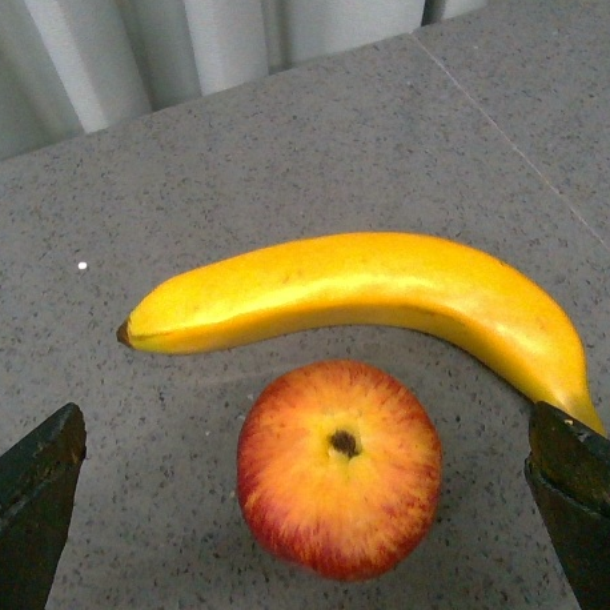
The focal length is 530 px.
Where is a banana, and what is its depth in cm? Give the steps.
Pixel: (445, 289)
Endpoints: (183, 274), (583, 346)
Size in the image = sqrt((583 - 183)^2 + (346 - 274)^2) = 406 px
True size: about 15.6 cm
Depth = focal length * true size / size in the image = 530 * 15.6 / 406 = 20.4 cm
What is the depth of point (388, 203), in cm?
27.6
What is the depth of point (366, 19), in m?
0.343
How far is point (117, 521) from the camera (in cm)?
20.6
